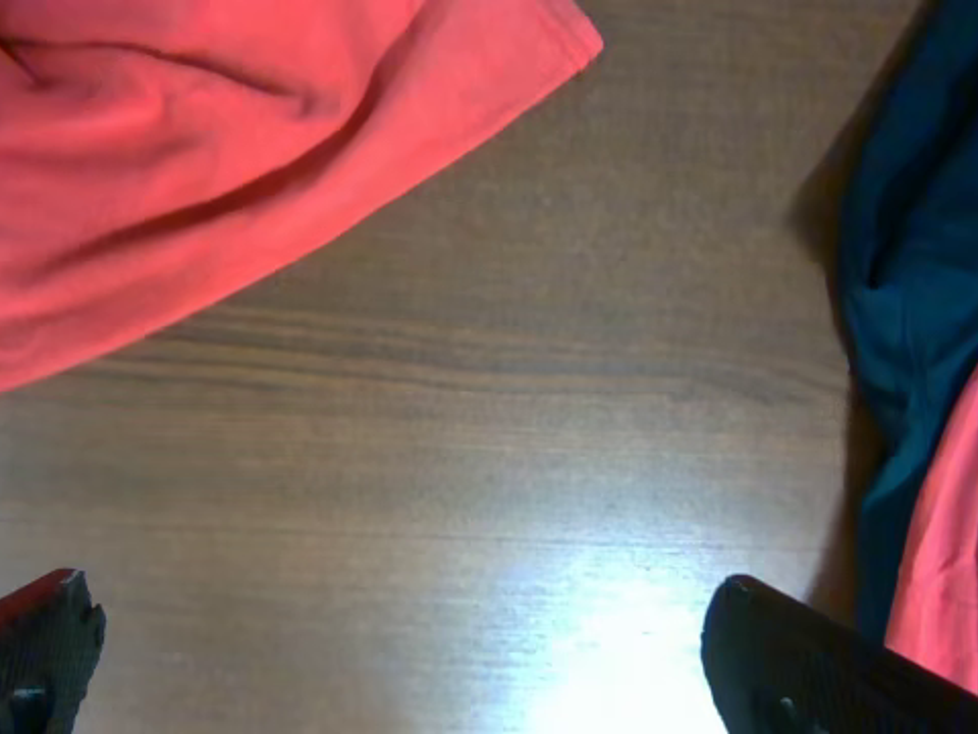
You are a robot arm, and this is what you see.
Which side of the image, right or left, is farther from the orange-red cloth at (45, 164)?
=> right
With col = 1 - int(2 * x / width), which index would the orange-red cloth at (45, 164) get, column 1 or column 0?
=> column 1
